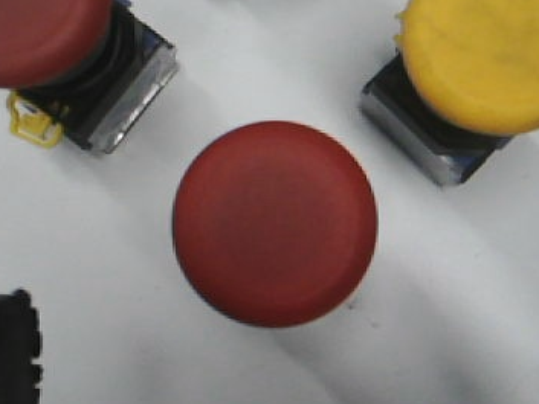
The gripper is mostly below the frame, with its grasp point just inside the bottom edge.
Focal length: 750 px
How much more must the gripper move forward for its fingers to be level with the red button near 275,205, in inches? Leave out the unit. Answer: 1.2
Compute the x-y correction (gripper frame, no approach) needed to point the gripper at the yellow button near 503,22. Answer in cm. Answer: right 3.9 / up 4.9
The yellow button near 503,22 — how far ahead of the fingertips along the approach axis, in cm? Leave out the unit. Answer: 4.6
